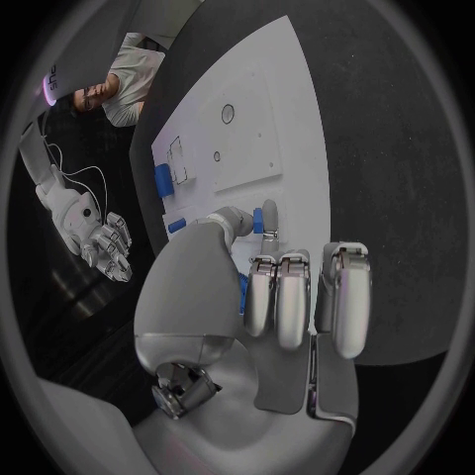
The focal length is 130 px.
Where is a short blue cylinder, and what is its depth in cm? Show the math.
Pixel: (163, 183)
Endpoints: (160, 164), (166, 195)
Size in the image = √((166 − 160)² + (195 − 164)²) = 32 px
Physical size ≈ 5.7 cm
Distance = focal length × physical size ÷ size in the image = 130 × 5.7 ÷ 32 = 23.2 cm
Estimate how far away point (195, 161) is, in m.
0.208
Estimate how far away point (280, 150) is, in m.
0.130
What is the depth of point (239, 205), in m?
0.180
